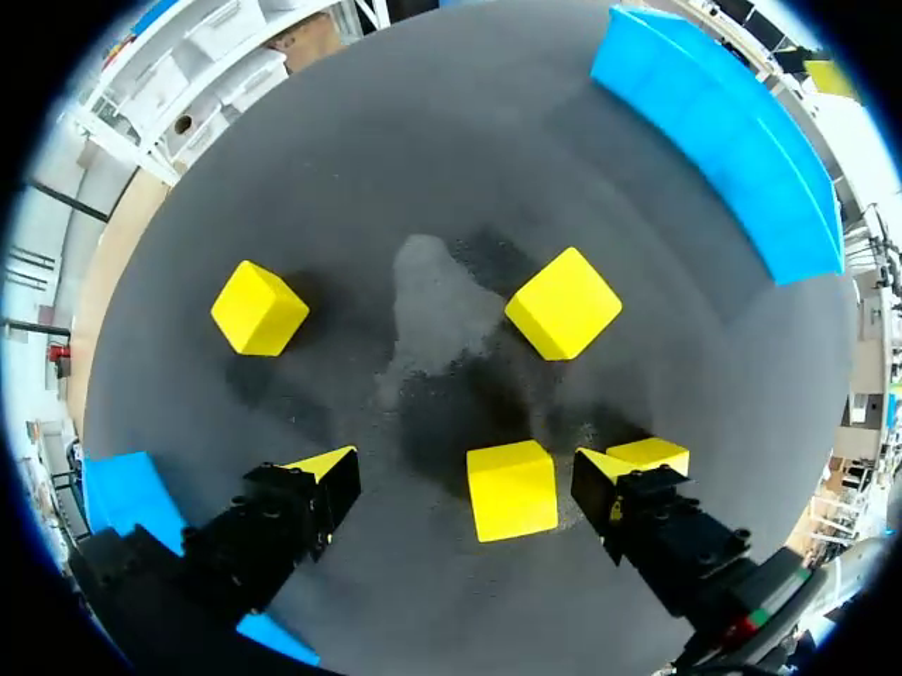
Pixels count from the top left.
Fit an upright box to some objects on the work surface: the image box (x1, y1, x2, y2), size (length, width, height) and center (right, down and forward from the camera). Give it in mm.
- yellow cube: [467, 441, 558, 542], [32, 30, 32], [22, 57, 104] mm
- yellow cube: [505, 248, 623, 361], [34, 30, 31], [41, -10, 110] mm
- yellow cube: [211, 261, 310, 356], [35, 34, 30], [-85, -13, 116] mm

